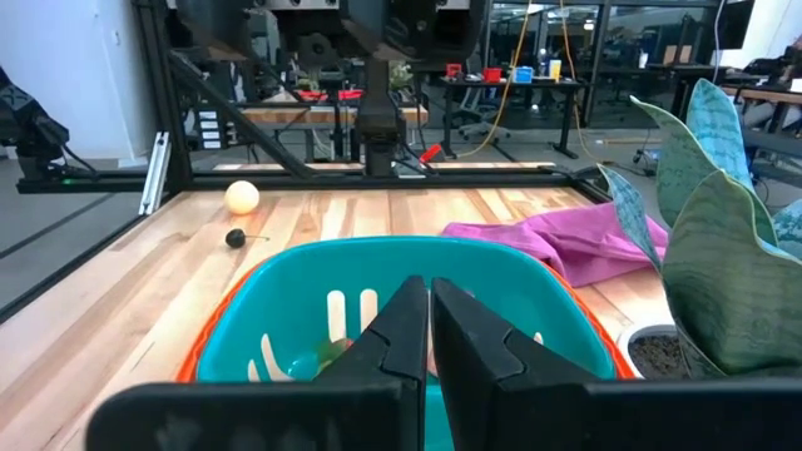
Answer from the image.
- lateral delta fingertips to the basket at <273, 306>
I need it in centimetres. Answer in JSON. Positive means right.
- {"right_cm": -10.2}
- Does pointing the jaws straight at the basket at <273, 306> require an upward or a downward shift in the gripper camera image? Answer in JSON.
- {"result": "down"}
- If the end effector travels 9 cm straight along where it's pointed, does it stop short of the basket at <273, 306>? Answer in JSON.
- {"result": true}
